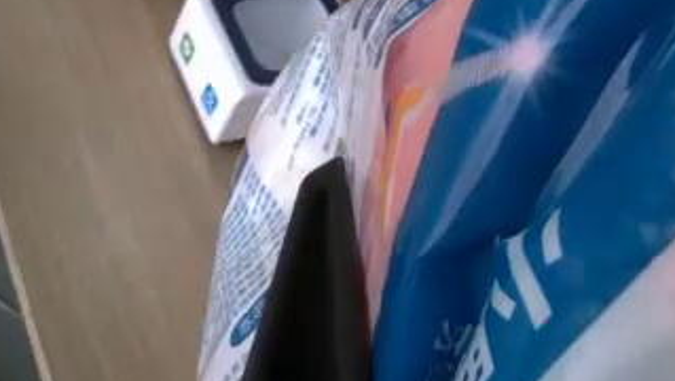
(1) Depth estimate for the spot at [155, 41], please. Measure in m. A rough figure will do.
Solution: Approximately 0.51m.
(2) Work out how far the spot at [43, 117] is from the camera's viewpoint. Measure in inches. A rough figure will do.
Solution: The depth is 17in.
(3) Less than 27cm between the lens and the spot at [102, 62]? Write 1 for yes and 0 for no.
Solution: 0
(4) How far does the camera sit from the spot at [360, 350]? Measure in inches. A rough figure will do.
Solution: Estimated at 3in.
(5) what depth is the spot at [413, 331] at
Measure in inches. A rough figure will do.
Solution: Depth: 3in.
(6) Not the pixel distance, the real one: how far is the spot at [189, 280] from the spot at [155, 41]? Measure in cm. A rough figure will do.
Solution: Close to 20cm.
